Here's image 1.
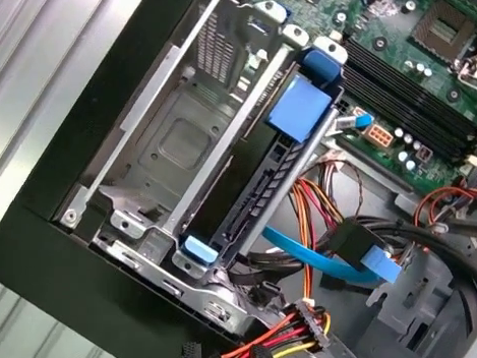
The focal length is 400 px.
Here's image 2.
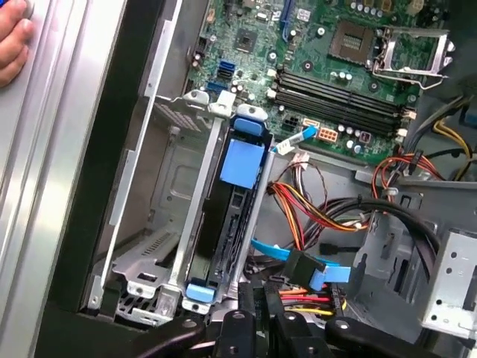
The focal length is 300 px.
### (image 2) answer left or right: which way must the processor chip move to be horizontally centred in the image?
Left.

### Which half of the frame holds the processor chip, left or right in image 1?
Right.

